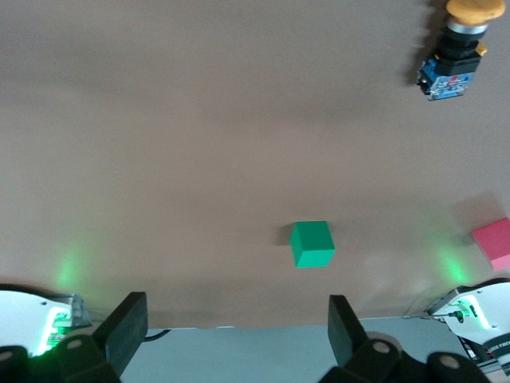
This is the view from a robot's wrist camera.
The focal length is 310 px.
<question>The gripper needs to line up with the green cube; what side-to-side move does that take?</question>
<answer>88mm to the right to line up with the green cube.</answer>
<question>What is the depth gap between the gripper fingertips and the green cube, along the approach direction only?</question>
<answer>270mm along the approach axis.</answer>
